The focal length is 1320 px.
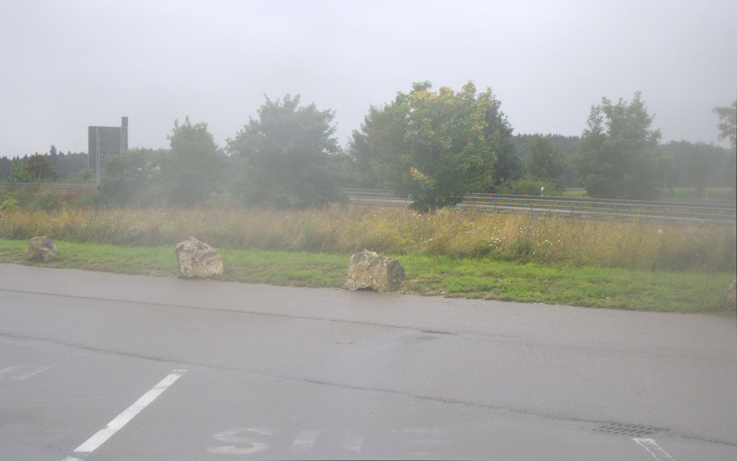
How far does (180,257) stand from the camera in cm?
2579

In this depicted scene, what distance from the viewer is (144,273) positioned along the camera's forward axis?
24180 mm

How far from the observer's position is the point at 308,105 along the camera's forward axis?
77.5m

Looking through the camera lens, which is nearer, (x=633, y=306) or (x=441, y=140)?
(x=633, y=306)

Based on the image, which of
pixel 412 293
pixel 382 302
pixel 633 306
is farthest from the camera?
pixel 412 293

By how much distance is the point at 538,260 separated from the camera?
2123 centimetres

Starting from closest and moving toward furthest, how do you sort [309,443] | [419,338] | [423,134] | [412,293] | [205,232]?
[309,443] → [419,338] → [412,293] → [205,232] → [423,134]

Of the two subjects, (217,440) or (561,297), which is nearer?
(217,440)

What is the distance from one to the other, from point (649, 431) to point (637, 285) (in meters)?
9.47

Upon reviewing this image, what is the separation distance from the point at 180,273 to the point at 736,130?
153ft

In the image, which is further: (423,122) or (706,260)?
(423,122)

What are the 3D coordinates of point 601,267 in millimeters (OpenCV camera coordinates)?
(3613, 642, 20181)

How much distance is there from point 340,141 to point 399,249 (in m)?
53.3

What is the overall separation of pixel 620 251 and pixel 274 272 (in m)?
5.89

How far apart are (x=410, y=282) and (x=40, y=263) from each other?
1036 cm

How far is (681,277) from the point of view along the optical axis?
61.4 feet

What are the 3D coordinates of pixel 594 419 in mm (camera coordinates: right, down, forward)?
(1645, 1388, 9495)

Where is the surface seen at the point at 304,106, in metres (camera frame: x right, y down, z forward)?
(-3.62, -6.99, 77.68)

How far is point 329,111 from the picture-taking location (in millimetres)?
76611

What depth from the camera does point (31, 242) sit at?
30.8m

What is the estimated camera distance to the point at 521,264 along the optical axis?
2125cm

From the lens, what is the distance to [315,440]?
28.7 ft

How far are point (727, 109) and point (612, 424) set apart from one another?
5899 centimetres
